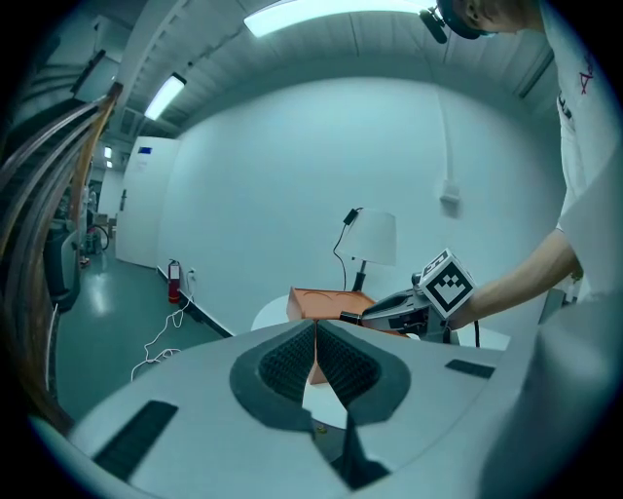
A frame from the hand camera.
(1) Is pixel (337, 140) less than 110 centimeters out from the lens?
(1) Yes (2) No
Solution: (1) Yes
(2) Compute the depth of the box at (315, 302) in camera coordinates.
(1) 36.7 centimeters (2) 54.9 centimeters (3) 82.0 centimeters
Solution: (1) 36.7 centimeters
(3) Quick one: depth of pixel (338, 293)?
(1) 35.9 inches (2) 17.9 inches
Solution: (2) 17.9 inches
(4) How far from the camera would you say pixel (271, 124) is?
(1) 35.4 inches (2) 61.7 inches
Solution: (1) 35.4 inches
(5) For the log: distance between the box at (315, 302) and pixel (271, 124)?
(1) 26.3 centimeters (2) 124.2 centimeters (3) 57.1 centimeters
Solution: (2) 124.2 centimeters
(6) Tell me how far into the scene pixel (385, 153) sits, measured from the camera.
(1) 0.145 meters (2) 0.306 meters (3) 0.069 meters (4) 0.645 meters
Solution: (4) 0.645 meters
